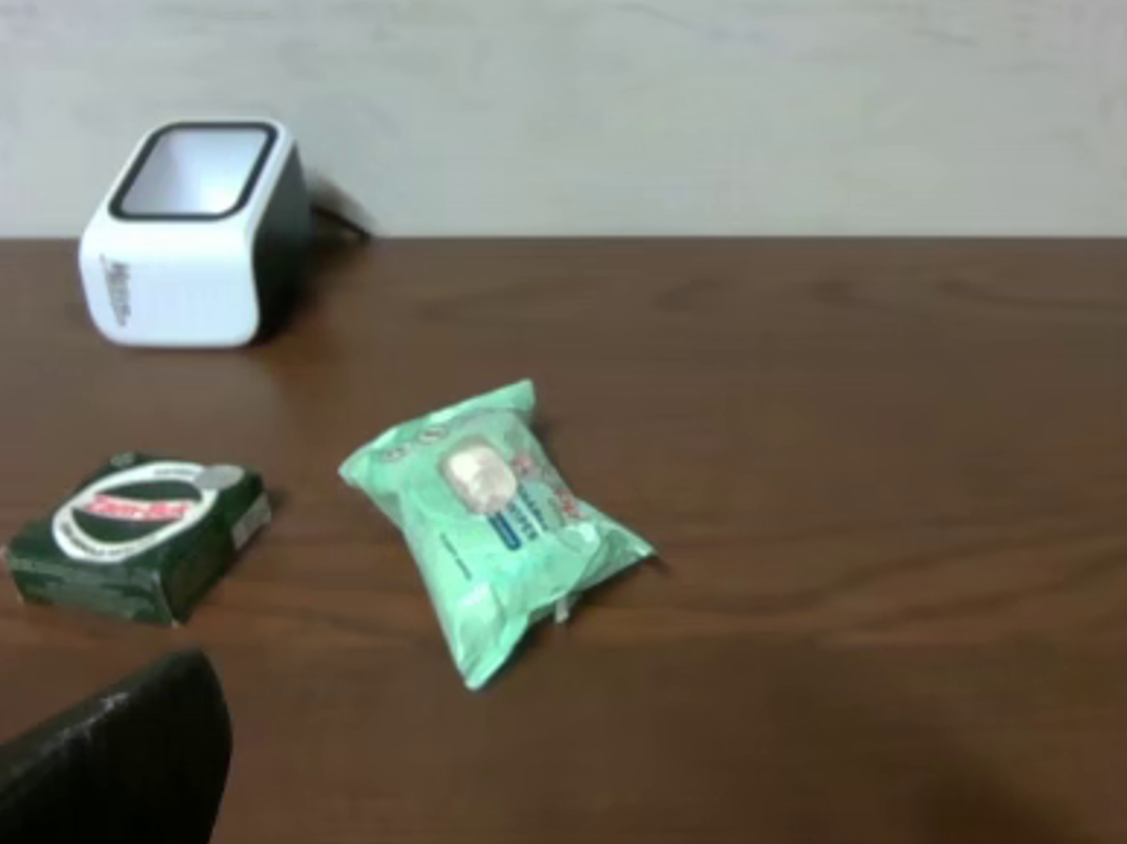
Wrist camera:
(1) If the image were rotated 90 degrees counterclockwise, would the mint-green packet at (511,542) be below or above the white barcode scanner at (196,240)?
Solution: above
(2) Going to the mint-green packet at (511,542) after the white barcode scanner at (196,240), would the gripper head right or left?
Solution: right
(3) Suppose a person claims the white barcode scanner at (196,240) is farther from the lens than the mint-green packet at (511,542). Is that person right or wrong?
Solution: right
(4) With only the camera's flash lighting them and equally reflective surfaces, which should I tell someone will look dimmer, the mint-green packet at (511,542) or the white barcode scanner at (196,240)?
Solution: the white barcode scanner
